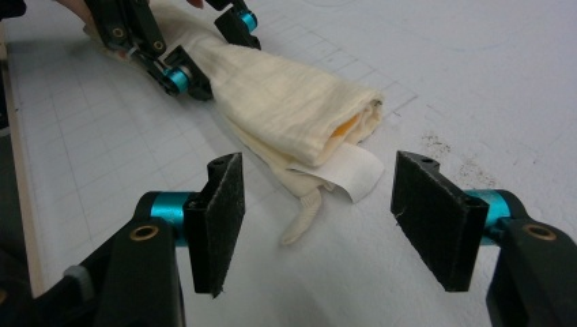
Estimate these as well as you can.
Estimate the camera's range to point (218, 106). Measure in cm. 21.5 centimetres
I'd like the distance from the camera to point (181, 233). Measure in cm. 7.4 centimetres
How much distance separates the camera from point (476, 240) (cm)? 6.9 centimetres
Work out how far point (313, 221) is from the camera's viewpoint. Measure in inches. 6.0 inches
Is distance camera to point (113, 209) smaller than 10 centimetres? nope
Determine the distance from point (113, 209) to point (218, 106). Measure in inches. 3.8 inches
